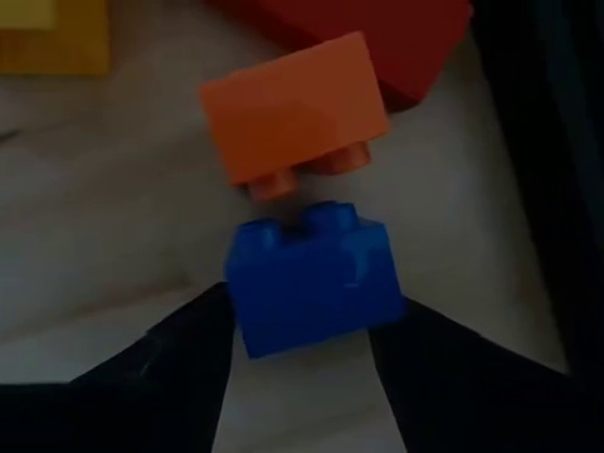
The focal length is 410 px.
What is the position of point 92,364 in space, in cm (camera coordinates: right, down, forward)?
(-5.6, 3.7, 10.4)

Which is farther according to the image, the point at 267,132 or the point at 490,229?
the point at 490,229

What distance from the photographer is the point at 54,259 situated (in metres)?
0.100

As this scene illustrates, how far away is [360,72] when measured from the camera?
76 millimetres

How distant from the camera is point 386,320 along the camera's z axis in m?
0.082

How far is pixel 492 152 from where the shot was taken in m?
0.114

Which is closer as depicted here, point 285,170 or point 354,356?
point 285,170

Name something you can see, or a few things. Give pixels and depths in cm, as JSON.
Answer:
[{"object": "red block", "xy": [405, 48], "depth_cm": 9.1}, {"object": "yellow block", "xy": [5, 29], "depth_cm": 6.9}, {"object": "orange block", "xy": [295, 111], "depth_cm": 7.4}, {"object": "small blue block", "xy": [313, 288], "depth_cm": 8.0}, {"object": "dark frame rail", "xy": [565, 189], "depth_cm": 10.2}]

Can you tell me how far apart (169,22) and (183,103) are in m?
0.020

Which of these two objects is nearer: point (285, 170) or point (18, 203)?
point (285, 170)

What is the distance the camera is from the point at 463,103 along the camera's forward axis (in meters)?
0.112

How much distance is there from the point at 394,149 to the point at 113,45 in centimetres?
7.6

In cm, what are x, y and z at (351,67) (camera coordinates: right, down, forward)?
(0.9, -2.9, 7.6)

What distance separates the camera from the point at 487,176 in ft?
0.376

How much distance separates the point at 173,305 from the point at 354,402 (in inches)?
2.24

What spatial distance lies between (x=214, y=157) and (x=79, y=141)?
34 mm

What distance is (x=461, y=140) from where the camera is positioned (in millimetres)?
113

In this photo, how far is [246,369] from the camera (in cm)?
11.0
